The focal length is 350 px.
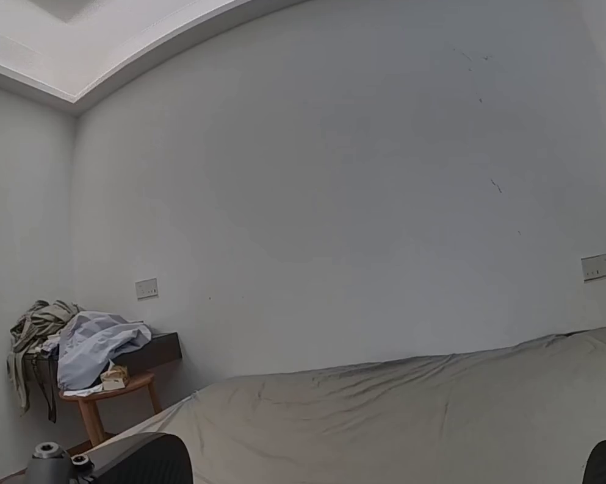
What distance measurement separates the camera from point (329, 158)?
1.48m

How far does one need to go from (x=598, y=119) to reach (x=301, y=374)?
169.9cm

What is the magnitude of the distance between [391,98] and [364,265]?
2.403ft

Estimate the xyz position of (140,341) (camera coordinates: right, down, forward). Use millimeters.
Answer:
(-725, 407, 1393)

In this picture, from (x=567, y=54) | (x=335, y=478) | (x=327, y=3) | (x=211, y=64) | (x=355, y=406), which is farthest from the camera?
(x=211, y=64)

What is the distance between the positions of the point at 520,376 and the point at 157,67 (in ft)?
8.14

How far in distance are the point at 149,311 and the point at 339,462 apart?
4.954 ft

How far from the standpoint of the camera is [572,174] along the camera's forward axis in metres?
1.08

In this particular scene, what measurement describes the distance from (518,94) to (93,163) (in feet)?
8.27

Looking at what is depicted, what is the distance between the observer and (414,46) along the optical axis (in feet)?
4.52

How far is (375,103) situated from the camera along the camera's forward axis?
1.42 meters

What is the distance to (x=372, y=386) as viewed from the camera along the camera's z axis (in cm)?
105.3

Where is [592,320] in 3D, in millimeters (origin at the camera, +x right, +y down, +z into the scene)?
(1123, 306, 1005)

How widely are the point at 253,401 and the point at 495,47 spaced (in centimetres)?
176.1

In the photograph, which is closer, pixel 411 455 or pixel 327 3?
pixel 411 455

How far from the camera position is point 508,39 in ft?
3.99

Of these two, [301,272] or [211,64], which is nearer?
[301,272]

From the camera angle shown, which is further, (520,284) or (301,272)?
(301,272)

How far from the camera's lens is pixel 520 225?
115.7cm

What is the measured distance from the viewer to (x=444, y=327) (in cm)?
124.0

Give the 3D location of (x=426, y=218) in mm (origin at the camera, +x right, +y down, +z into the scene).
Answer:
(479, -97, 1302)

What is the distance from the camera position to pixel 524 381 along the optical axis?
764mm

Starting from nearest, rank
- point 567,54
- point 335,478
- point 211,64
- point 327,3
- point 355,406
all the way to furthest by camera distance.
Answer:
point 335,478 → point 355,406 → point 567,54 → point 327,3 → point 211,64
